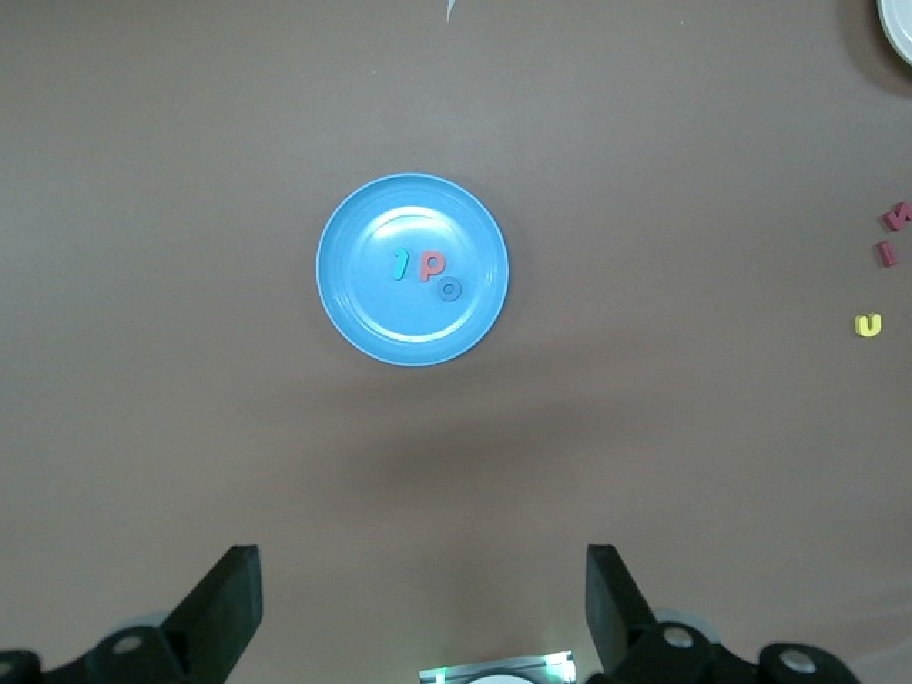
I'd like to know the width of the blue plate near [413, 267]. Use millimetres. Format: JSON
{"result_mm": 196}
